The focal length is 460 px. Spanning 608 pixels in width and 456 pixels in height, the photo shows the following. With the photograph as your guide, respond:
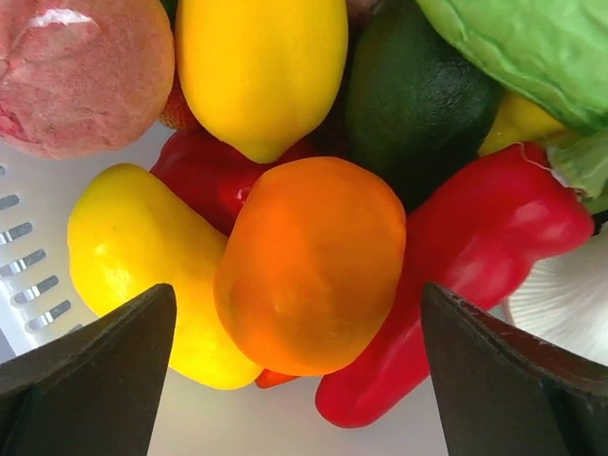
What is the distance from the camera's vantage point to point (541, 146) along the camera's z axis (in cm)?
14.0

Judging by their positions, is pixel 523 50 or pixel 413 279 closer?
pixel 523 50

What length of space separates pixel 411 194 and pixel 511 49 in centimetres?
6.4

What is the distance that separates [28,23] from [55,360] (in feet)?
0.321

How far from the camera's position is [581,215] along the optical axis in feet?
0.439

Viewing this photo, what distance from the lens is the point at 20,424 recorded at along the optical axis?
0.216ft

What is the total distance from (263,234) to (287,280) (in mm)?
16

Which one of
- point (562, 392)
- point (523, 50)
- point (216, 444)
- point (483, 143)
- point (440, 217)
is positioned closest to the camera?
point (562, 392)

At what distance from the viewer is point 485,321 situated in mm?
105

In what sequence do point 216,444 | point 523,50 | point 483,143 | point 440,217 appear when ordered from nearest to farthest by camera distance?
point 523,50 < point 440,217 < point 483,143 < point 216,444

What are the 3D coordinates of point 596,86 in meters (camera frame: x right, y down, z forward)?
(0.078, -0.038, 0.123)

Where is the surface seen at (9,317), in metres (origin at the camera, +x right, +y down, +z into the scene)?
(-0.112, 0.034, 0.174)

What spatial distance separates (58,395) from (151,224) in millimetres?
99

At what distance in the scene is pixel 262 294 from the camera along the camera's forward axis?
0.140 m

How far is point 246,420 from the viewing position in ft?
0.700

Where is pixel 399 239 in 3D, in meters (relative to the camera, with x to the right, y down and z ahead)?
(0.030, 0.004, 0.145)

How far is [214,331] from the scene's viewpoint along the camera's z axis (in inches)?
7.23

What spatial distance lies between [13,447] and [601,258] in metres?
0.177

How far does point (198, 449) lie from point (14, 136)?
0.470 ft

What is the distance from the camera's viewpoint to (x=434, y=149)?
0.543ft

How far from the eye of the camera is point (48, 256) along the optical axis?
177 millimetres

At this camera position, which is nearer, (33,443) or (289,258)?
(33,443)
